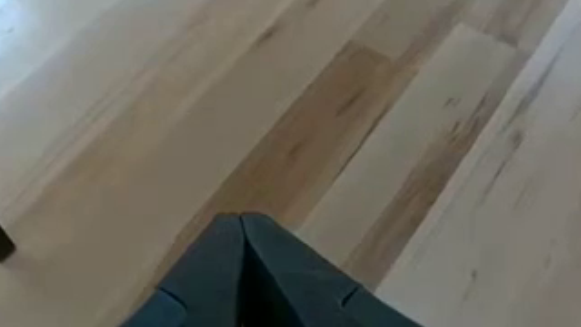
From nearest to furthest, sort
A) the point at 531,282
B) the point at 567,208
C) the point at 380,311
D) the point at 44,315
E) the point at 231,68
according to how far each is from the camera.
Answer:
the point at 380,311 < the point at 44,315 < the point at 531,282 < the point at 567,208 < the point at 231,68

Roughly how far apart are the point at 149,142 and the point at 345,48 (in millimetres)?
128

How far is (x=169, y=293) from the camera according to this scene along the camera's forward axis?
0.234ft

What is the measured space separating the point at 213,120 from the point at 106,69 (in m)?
0.073

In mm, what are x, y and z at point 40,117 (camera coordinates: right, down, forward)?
(-139, -26, 309)

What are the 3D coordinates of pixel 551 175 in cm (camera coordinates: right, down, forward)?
(12.6, 0.5, 31.5)

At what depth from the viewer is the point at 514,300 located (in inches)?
10.99

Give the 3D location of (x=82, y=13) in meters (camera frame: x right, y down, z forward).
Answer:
(-0.130, -0.094, 0.351)

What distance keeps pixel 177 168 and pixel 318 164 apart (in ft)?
0.238

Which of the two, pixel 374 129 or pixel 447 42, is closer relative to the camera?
pixel 374 129

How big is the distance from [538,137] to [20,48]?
0.964ft

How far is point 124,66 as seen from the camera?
33.2 cm

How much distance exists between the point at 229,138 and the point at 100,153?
69 mm

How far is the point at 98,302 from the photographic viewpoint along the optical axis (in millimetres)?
260

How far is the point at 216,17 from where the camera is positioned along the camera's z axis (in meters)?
0.356

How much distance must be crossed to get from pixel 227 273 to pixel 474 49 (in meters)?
0.309

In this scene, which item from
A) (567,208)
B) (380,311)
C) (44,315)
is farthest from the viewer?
(567,208)

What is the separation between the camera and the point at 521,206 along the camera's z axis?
0.304 metres

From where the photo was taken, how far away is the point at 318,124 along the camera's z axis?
0.321 meters

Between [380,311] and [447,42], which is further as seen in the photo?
[447,42]

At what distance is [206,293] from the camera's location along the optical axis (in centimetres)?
7.2

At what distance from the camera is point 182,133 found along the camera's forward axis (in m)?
0.311

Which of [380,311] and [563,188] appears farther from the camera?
[563,188]
